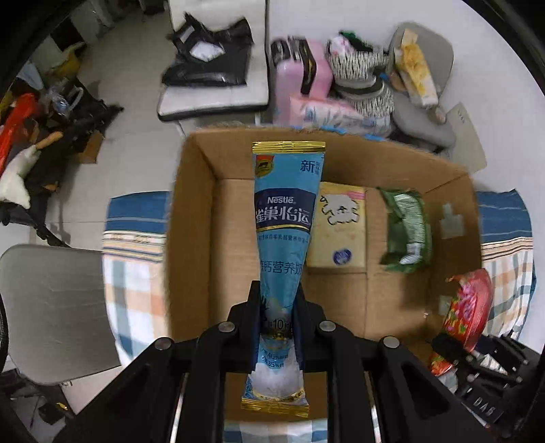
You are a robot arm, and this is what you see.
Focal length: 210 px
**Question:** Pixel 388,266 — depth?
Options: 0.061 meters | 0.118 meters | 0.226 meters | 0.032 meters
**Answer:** 0.226 meters

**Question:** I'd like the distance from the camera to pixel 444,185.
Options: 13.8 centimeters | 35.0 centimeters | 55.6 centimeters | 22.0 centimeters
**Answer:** 22.0 centimeters

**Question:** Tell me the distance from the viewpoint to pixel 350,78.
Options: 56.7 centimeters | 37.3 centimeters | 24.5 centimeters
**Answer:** 56.7 centimeters

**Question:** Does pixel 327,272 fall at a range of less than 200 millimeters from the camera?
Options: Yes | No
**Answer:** No

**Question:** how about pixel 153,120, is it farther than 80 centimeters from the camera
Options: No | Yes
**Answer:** Yes

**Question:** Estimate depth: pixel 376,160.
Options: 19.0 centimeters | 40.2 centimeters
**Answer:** 19.0 centimeters

